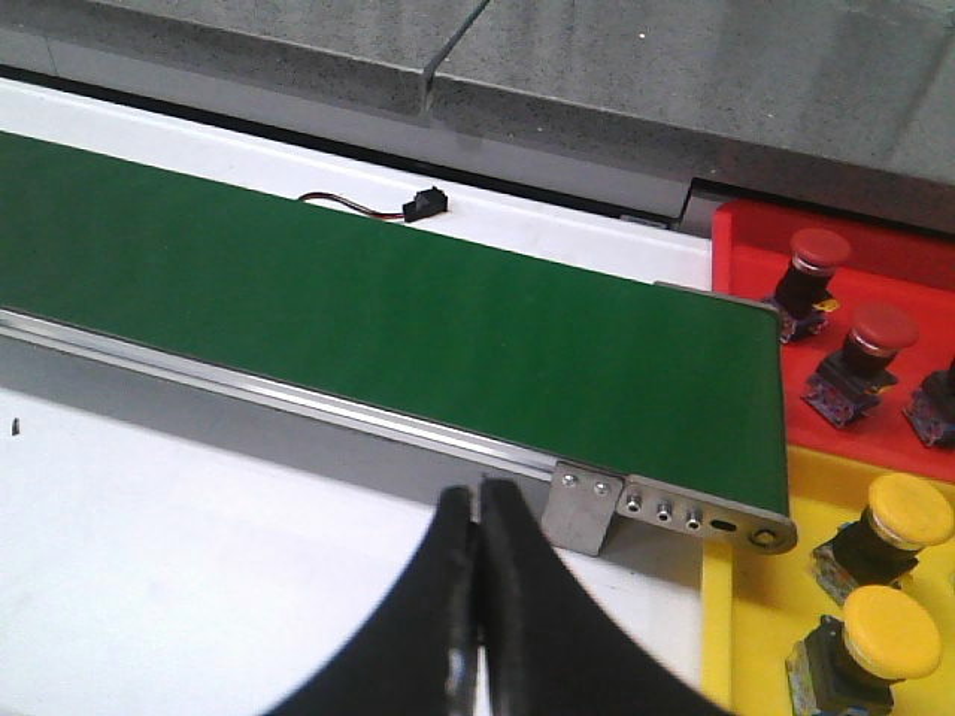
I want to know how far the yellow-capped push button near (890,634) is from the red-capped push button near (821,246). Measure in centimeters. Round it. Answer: 27 cm
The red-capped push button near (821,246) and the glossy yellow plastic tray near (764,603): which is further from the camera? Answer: The red-capped push button
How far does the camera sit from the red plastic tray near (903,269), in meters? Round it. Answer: 0.58 m
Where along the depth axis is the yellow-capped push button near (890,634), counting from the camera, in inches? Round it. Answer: 11 in
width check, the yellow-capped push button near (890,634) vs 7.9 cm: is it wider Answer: Nope
